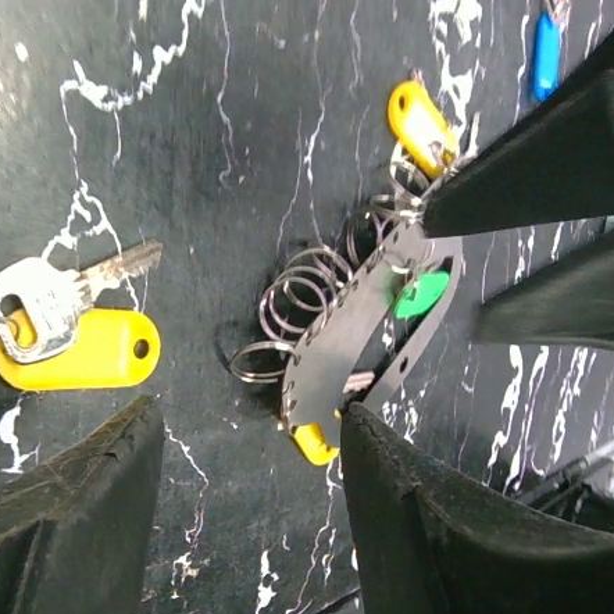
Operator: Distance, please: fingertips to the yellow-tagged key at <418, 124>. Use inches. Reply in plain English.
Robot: From the fingertips, the distance to the yellow-tagged key at <418, 124> comes to 6 in.
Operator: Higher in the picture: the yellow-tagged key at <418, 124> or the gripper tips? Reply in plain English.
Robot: The yellow-tagged key at <418, 124> is higher in the picture.
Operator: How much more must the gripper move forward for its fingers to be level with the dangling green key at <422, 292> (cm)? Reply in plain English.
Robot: For the fingertips to be even with the dangling green key at <422, 292>, the arm must advance 10 cm.
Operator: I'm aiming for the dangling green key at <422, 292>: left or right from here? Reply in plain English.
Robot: The dangling green key at <422, 292> is positioned to the gripper's right.
